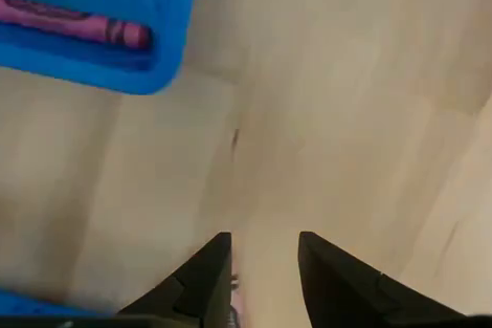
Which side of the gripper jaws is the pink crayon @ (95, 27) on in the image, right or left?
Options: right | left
left

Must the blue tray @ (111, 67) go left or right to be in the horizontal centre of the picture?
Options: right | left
right

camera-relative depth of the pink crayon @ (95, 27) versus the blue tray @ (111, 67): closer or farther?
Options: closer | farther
farther

